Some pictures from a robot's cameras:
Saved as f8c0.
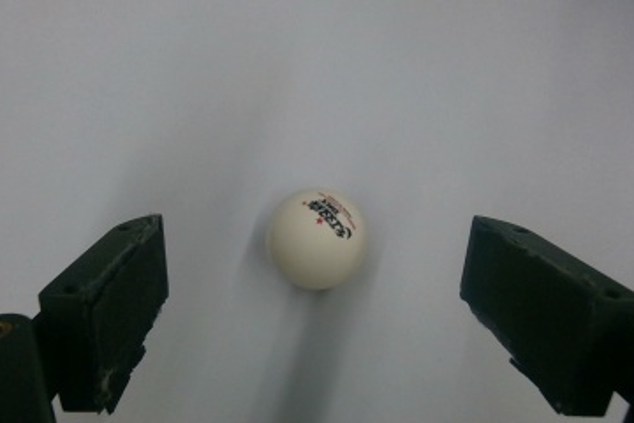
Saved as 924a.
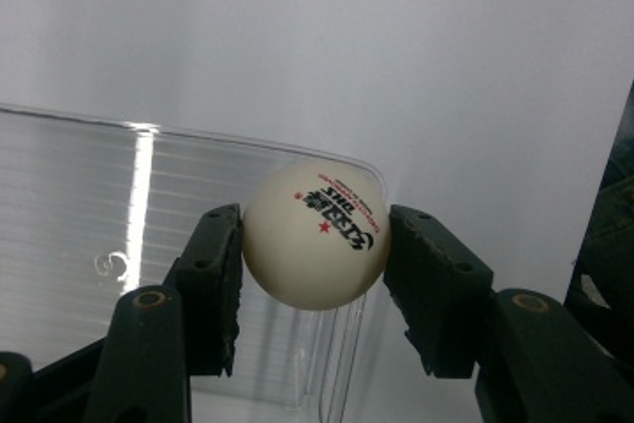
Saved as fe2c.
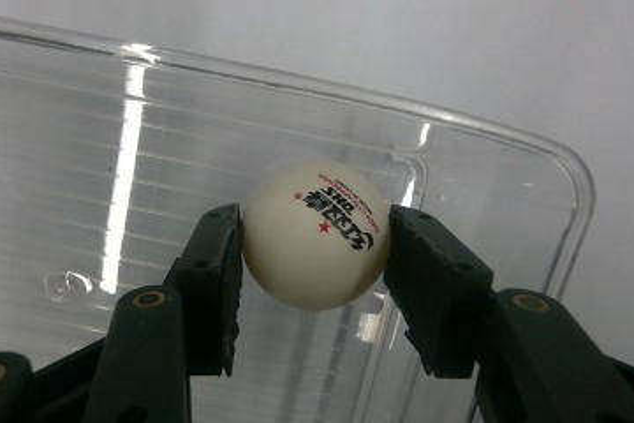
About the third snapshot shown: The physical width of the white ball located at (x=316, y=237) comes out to 3 cm.
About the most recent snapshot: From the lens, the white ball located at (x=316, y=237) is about 8 cm away.
